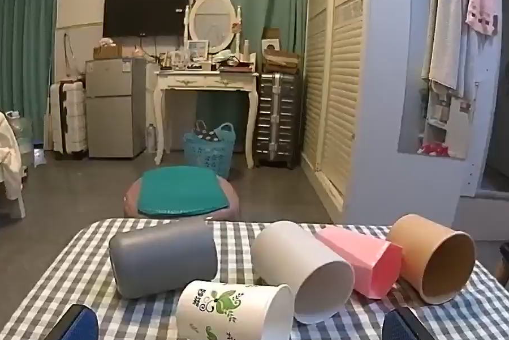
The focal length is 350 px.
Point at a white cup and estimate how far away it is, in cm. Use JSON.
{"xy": [244, 322], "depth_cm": 24.0}
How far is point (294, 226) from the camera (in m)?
0.367
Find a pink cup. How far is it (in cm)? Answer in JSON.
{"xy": [375, 260], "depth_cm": 32.4}
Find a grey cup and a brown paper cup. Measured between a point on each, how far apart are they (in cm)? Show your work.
Grey cup: at (159, 258), depth ≈ 32.6 cm
Brown paper cup: at (426, 260), depth ≈ 31.3 cm
Gap in the image plane ≈ 26.5 cm
Depth gap = 32.6 − 31.3 = 1.3 cm
Distance = √(gap in the image plane² + depth gap²) = √(26.5² + 1.3²) = 26.5 cm
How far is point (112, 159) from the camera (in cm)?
269.9
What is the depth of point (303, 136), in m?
2.657
